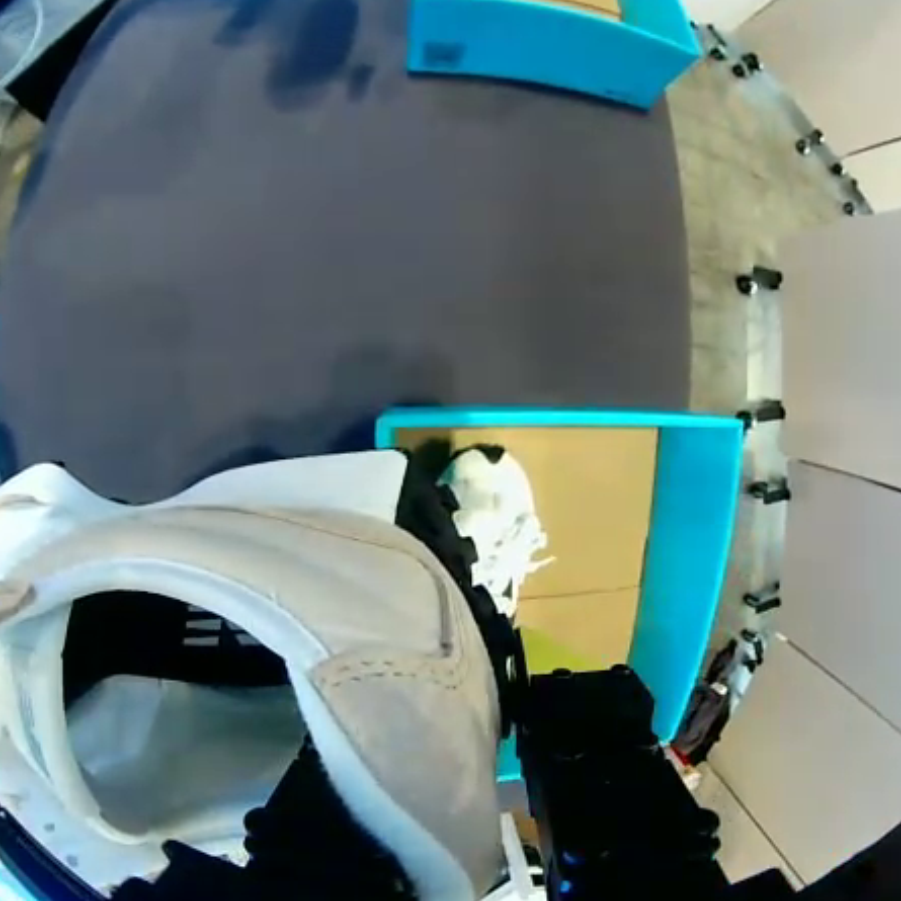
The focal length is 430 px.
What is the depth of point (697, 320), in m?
1.252
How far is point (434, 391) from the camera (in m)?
0.412
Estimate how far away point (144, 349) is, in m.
0.344
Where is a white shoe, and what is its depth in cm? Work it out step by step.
Pixel: (488, 484)
Endpoints: (474, 450), (520, 588)
Size in pixels = √((520 - 474)² + (588 - 450)²) = 145 px
Physical size ≈ 12.7 cm
Distance from the camera = focal length · physical size / size in pixels = 430 · 12.7 / 145 = 37.7 cm
